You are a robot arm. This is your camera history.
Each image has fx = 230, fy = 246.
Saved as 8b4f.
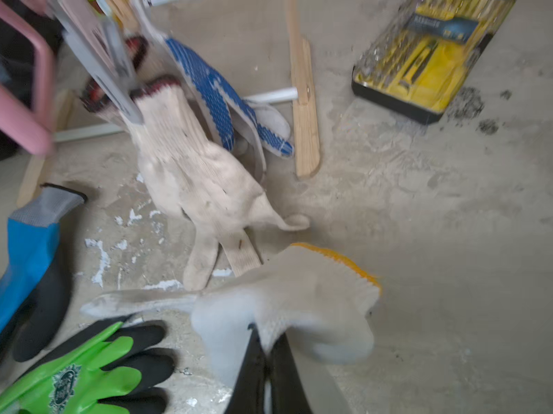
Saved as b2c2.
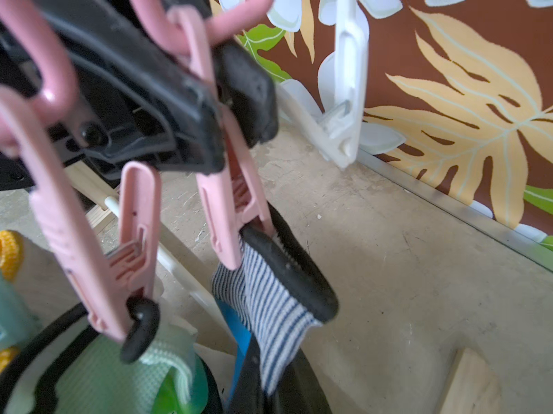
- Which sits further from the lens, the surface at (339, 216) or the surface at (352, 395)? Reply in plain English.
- The surface at (339, 216) is further away.
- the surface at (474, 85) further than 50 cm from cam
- No
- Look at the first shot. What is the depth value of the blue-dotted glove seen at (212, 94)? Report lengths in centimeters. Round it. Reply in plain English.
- Roughly 21 cm from the viewpoint.
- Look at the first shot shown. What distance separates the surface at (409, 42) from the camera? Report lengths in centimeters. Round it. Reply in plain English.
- The surface at (409, 42) sits about 28 cm away.
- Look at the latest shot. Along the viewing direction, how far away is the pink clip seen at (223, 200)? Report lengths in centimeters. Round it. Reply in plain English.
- 7 cm from the camera.
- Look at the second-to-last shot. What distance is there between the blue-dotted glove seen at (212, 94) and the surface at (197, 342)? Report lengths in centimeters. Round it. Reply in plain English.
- My estimate is 23 cm.
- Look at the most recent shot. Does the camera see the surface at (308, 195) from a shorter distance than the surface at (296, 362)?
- No
